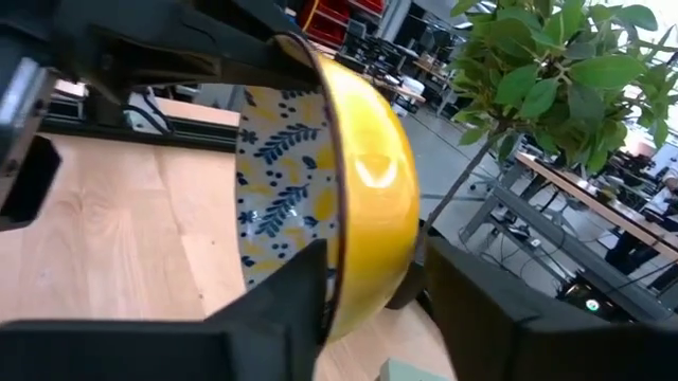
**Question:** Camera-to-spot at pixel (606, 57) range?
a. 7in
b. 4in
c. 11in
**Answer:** c.

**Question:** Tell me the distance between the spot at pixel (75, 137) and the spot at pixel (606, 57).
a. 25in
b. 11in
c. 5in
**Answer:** a.

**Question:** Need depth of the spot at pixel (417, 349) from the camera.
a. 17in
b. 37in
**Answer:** a.

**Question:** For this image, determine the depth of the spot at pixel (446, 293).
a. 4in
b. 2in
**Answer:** a.

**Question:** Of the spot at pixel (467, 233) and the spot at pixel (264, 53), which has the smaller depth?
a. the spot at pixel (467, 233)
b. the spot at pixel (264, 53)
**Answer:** b.

